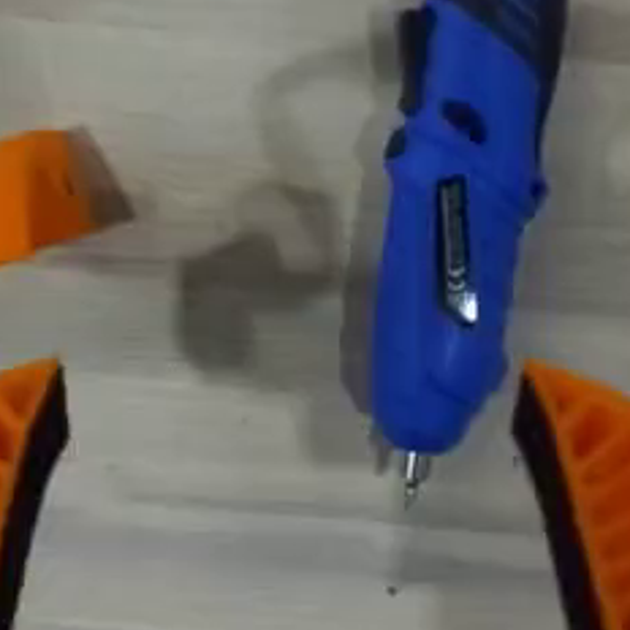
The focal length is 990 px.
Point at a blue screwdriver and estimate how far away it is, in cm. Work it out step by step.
Position in the image: (484, 28)
Edge pixels: (387, 166), (543, 183)
Span in the image = sqrt((543 - 387)^2 + (183 - 166)^2) = 157 px
Actual span: about 5.3 cm
Depth = focal length * actual span / span in the image = 990 * 5.3 / 157 = 33.4 cm
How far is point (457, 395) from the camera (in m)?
0.340
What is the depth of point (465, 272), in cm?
33.0
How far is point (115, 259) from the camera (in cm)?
38.0
